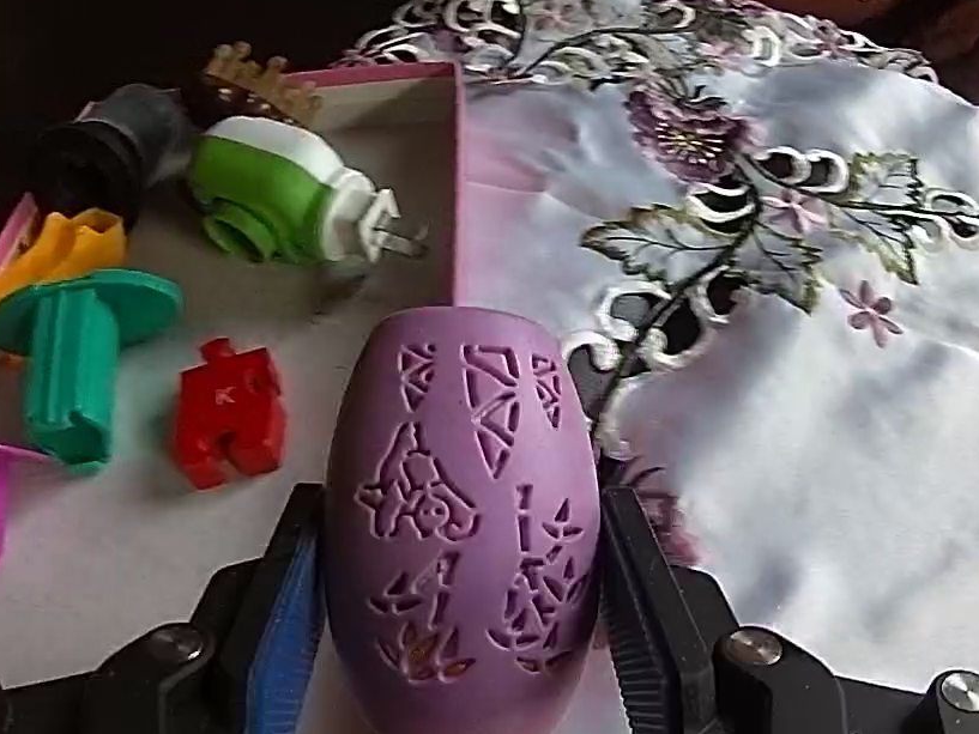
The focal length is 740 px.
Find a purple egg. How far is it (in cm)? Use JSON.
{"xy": [463, 491], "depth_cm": 10.0}
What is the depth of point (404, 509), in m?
0.100
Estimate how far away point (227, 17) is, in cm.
43.0
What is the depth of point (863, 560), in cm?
19.1
